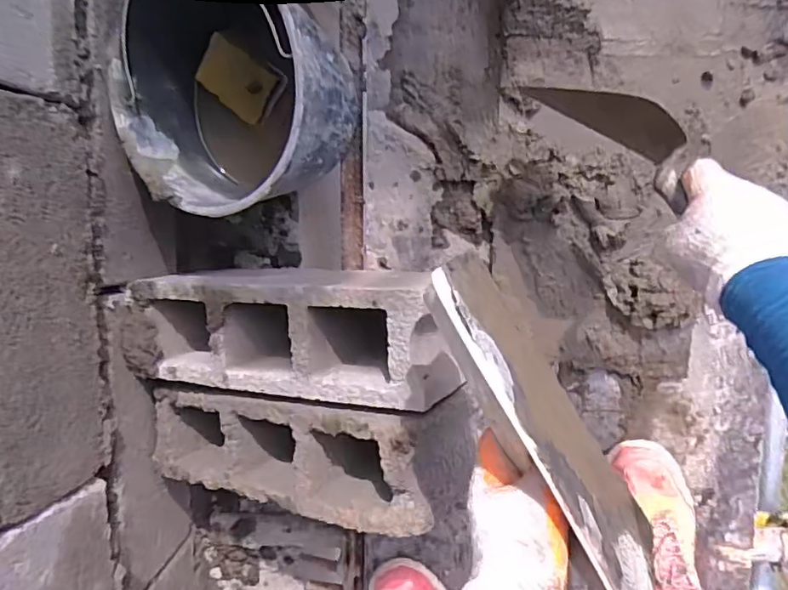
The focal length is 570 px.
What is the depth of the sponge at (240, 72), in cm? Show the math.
Edge pixels: (204, 54), (275, 102)
True size ≈ 11.6 cm
Size in pixels = sqrt((275 - 204)^2 + (102 - 54)^2) = 86 px
Depth = focal length * true size / size in pixels = 570 * 11.6 / 86 = 76.9 cm
